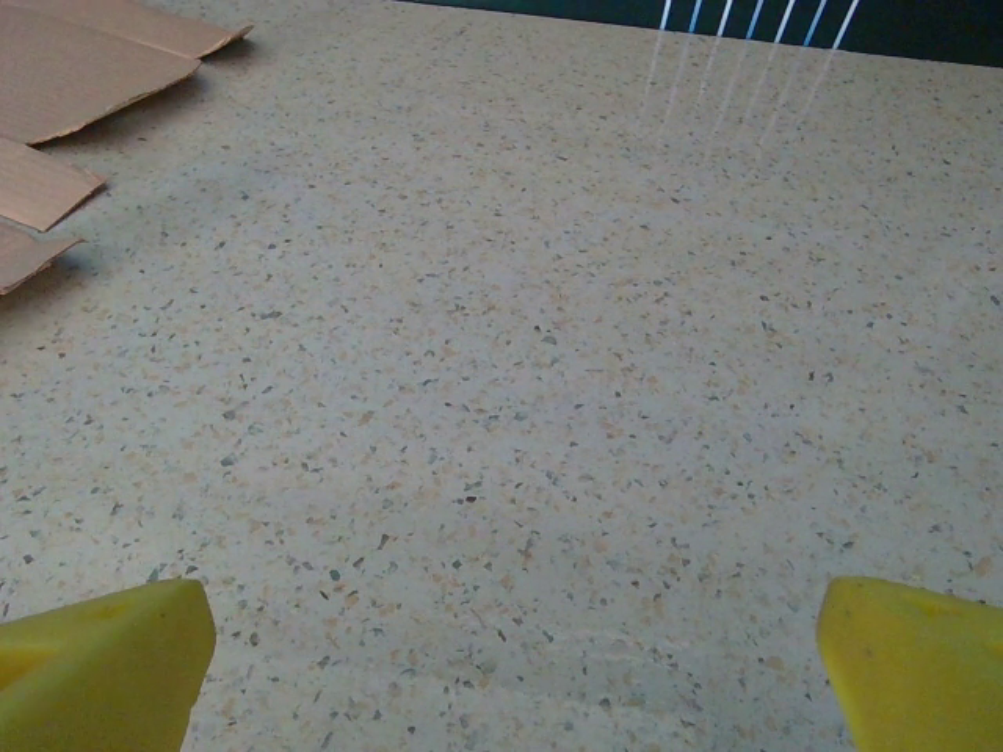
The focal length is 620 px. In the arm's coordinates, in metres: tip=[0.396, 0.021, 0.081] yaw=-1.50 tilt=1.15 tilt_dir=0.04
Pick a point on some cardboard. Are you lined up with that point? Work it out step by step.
Cardboard: at (79, 58)
Going straight down, the gripper lands at: (491, 713)
Gap right in the picture ≈ -0.229 m
Gap up in the picture ≈ 0.311 m
Picture right, in the arm's axes = (cos(yaw), sin(yaw)) = (cos(-1.50), sin(-1.50)) = (0.071, -0.997)
Picture up, in the arm's axes = (-sin(yaw), cos(yaw)) = (0.997, 0.071)
Move = gap right × picture right + gap up × picture up = -0.229 × (0.071, -0.997) + 0.311 × (0.997, 0.071) = (0.294, 0.250) m
New position = tip + move = (0.396, 0.021) + (0.294, 0.250) = (0.690, 0.271) m
Distance to move = √(0.294² + 0.250²) = 0.386 m
Lined up (within 0.02 m)? 0.386 ≥ 0.02, so no
